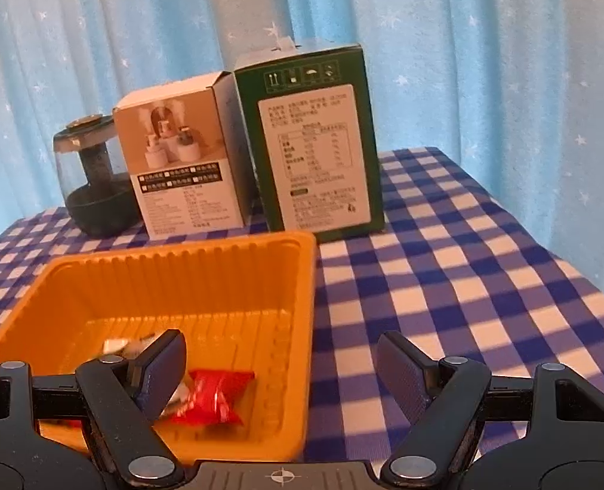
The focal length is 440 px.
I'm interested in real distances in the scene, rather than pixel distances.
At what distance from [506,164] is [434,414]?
780mm

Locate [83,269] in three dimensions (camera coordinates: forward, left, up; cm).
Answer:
(40.1, 21.3, -2.5)

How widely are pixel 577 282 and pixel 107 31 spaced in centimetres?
85.6

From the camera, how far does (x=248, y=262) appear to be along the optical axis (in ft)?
1.252

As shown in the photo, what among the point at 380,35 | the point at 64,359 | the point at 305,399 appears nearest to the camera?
the point at 305,399

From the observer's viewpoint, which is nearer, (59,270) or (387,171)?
(59,270)

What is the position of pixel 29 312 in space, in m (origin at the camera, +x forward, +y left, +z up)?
(0.351, 0.248, -0.063)

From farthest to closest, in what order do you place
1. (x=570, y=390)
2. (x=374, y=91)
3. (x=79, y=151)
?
(x=374, y=91) > (x=79, y=151) > (x=570, y=390)

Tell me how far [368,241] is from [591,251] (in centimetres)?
57.0

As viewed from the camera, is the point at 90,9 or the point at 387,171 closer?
the point at 387,171

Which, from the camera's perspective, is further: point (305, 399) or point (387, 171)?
point (387, 171)

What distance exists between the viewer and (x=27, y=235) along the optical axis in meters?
0.662

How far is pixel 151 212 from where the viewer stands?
21.95 inches

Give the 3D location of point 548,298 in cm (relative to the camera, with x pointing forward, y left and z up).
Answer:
(34.7, -21.5, -4.8)

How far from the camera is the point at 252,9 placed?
2.007ft

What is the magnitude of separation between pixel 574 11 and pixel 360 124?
0.481m

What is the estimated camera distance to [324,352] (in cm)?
35.0

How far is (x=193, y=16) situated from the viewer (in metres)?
0.758

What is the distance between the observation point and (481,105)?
732mm

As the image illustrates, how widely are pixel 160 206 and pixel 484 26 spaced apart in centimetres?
59.7

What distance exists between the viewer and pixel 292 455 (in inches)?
8.13

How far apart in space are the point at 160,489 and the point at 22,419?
3.0 cm

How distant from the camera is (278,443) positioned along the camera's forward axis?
0.695 feet
